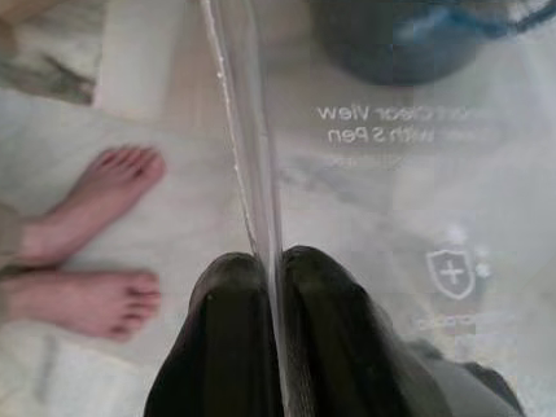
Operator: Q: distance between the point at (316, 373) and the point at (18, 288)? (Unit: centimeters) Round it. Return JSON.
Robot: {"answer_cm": 68}
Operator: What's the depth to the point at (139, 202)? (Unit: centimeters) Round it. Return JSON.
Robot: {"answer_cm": 73}
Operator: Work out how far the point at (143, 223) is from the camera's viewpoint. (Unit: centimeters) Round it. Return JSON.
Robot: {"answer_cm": 72}
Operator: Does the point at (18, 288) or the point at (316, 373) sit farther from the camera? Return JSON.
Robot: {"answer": "point at (18, 288)"}
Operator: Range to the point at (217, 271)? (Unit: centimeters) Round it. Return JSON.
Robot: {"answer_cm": 8}
